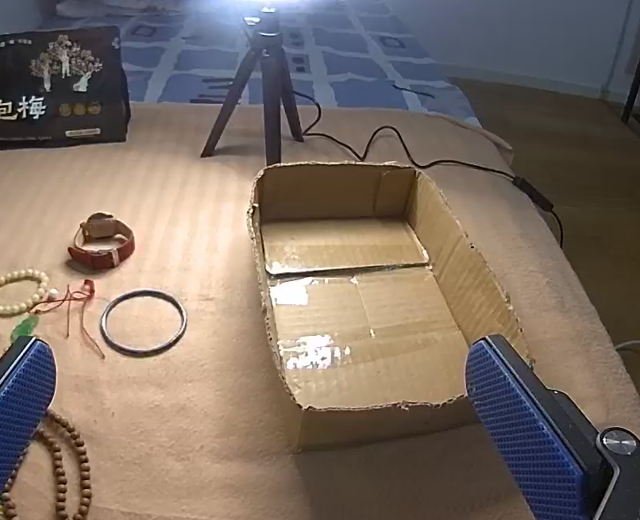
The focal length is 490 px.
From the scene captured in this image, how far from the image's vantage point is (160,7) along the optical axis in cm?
107.4

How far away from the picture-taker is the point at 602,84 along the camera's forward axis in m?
1.815

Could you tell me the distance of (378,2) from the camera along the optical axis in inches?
53.97

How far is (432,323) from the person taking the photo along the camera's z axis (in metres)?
0.403

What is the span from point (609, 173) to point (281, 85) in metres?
1.284

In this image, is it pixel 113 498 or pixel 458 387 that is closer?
pixel 113 498

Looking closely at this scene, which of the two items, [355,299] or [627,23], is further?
[627,23]

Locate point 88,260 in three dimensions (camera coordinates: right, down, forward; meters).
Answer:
(-0.207, 0.005, 0.406)

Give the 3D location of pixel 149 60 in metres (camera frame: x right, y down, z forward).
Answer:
(-0.320, -0.375, 0.830)

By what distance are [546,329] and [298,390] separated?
23.4 cm

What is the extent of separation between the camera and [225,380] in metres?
0.346

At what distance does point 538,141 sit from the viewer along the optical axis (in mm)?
1439

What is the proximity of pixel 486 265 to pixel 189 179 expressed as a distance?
337 millimetres

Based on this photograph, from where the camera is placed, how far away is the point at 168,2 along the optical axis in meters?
1.072

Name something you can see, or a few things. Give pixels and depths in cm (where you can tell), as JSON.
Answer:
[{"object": "necklace", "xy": [69, 519]}, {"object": "empty open cardboard box", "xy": [371, 297], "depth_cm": 42.0}]

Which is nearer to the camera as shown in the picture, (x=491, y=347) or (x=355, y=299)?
(x=491, y=347)

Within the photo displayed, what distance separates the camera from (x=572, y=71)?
178.5cm

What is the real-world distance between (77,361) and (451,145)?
54.3 cm
